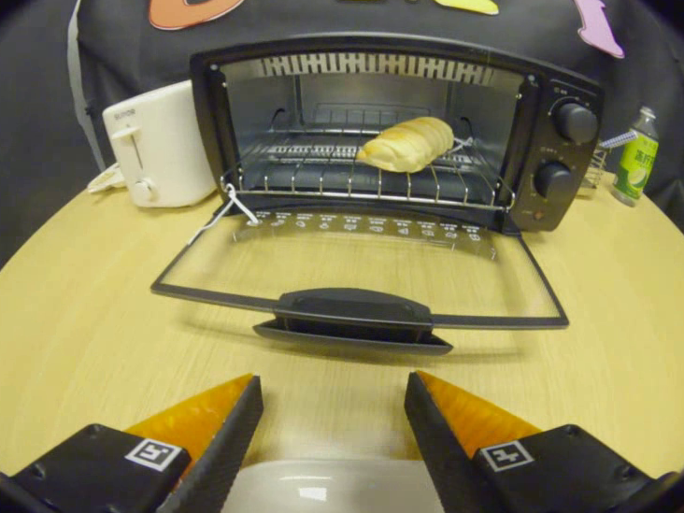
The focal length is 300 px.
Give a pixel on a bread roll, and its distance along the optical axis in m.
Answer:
[406,146], 0.213 m

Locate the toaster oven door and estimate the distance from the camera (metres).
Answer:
(359, 268), 0.216 metres

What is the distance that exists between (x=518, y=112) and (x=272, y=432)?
0.940 ft

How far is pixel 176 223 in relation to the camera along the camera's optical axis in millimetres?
274

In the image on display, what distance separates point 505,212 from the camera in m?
0.237

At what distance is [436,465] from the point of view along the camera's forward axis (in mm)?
78

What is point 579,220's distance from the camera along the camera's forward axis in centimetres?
28.1

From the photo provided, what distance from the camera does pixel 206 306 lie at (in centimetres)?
19.1

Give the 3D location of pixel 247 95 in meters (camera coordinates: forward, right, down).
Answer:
(0.230, -0.087, -0.171)

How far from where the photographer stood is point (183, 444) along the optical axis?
2.79 inches

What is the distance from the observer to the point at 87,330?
0.164 metres

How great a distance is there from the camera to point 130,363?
5.85 inches

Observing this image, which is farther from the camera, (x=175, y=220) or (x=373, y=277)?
(x=175, y=220)

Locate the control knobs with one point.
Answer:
(577,121)

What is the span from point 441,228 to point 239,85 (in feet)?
0.762

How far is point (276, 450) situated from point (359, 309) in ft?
0.306

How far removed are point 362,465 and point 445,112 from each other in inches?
17.84

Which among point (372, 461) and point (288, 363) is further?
point (288, 363)

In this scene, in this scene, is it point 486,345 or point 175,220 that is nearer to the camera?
point 486,345

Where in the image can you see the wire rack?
[330, 175]

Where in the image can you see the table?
(68, 334)

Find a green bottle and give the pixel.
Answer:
[635,157]

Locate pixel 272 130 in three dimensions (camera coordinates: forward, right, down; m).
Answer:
(0.316, -0.081, -0.169)
